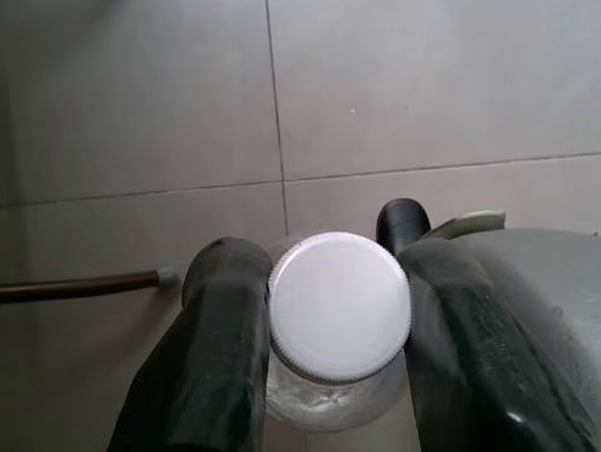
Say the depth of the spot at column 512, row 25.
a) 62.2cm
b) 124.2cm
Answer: a
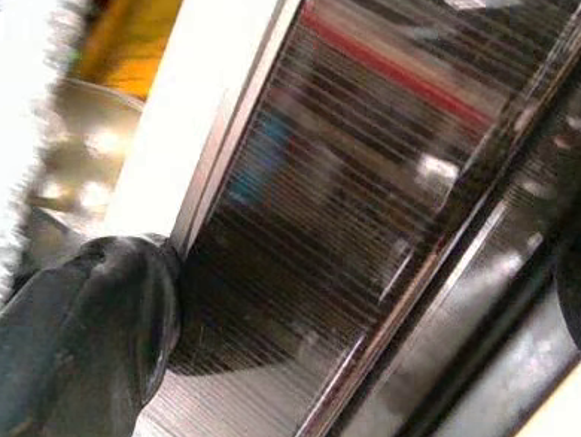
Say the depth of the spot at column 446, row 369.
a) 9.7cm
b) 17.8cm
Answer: a
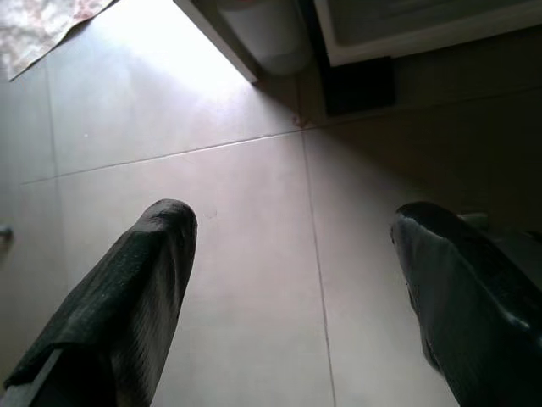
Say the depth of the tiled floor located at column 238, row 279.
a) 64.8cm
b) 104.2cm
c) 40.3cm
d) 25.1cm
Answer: a
